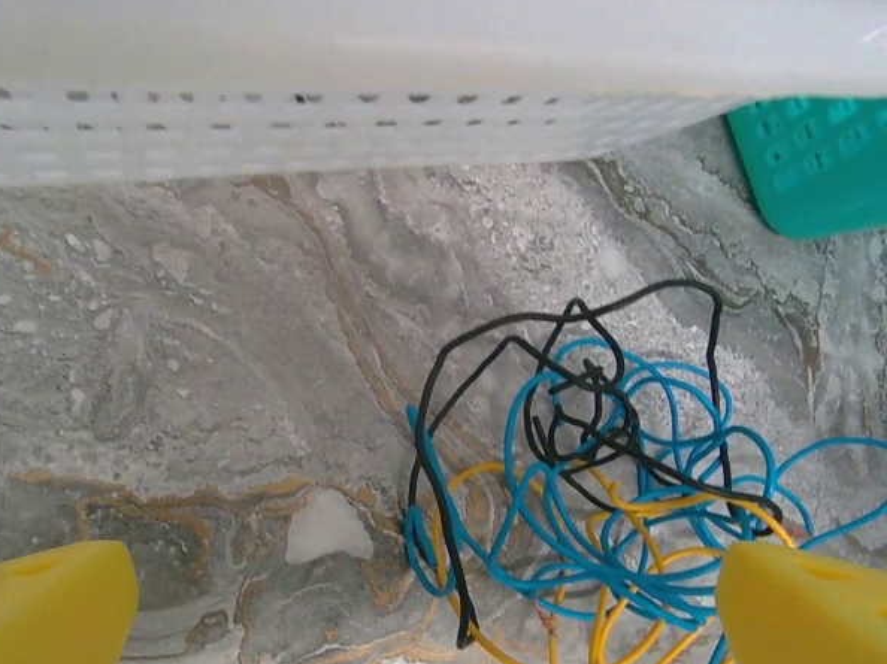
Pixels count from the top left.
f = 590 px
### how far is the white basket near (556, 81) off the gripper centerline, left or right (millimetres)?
right 13mm

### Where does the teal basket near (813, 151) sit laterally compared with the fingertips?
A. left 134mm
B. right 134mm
B. right 134mm

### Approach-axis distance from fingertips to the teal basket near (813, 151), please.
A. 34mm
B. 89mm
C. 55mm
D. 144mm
D. 144mm

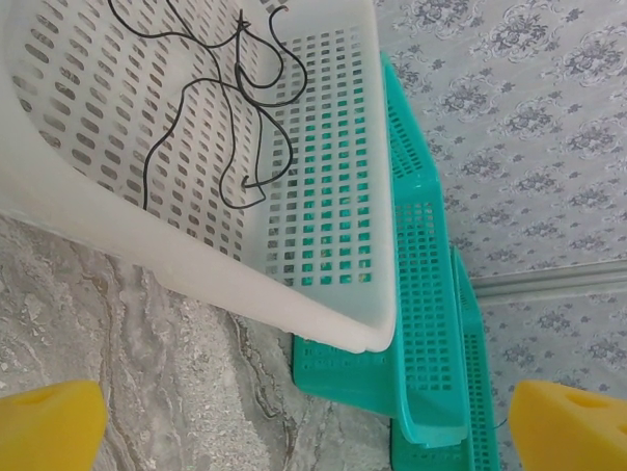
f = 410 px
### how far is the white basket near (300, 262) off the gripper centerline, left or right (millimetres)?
left 3mm

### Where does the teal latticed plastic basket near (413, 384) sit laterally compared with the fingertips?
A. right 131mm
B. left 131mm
A. right 131mm

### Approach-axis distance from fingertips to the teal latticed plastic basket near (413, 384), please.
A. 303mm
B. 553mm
A. 303mm

